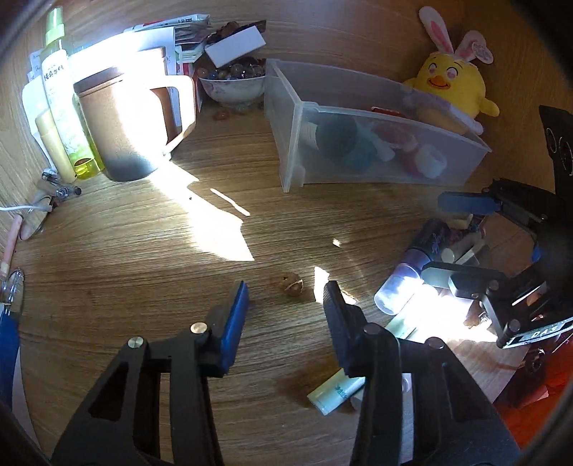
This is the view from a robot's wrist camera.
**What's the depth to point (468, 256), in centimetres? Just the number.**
13.8

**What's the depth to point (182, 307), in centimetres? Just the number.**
11.8

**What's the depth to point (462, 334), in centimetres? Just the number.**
11.7

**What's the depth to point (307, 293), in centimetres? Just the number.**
13.3

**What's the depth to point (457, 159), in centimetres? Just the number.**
18.0

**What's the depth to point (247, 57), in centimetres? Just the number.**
23.2

